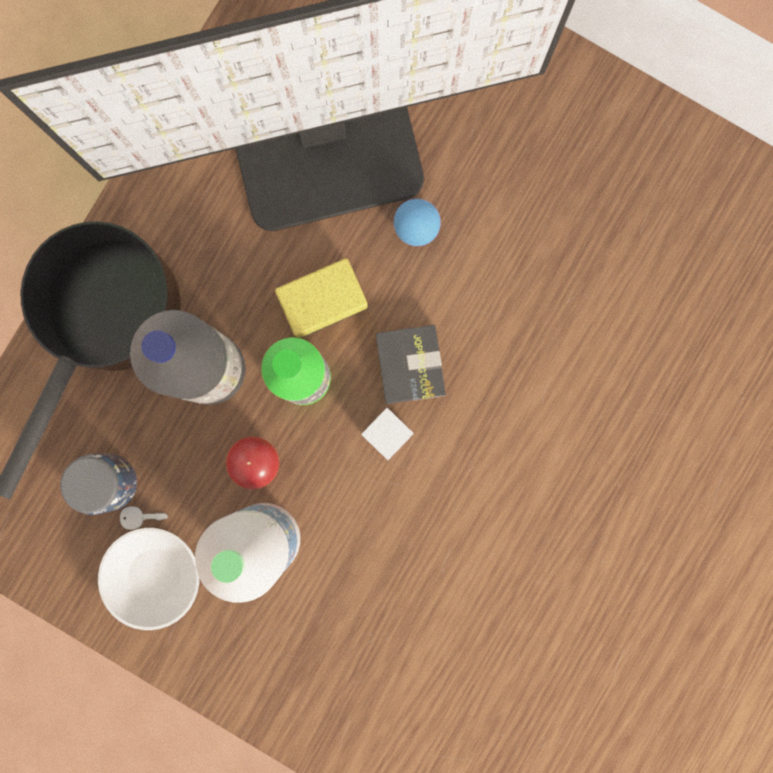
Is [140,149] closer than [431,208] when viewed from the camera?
Yes

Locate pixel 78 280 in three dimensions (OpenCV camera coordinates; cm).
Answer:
(-38.1, -13.2, 135.3)

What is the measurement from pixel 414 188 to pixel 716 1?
51.27 inches

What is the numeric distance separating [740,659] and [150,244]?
2.906 feet

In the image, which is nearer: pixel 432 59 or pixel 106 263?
pixel 432 59

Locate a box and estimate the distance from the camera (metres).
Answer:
[410, 364], 1.324 metres

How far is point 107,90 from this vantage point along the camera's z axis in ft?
3.246

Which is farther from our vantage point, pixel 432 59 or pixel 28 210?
pixel 28 210

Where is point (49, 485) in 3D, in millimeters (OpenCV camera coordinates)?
(-415, 122, 1344)

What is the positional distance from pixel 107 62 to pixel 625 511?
797mm

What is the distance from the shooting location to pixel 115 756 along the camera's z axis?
7.323 feet

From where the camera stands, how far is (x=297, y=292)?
1318 mm

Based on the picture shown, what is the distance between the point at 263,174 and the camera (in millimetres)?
1354

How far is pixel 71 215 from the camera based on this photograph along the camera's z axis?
229.3 cm

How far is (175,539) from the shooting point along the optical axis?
1306 millimetres

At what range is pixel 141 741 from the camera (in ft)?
7.328

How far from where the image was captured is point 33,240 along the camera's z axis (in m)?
2.290

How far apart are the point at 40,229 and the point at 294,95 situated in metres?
1.326

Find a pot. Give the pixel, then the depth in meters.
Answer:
(86, 313), 1.351 meters
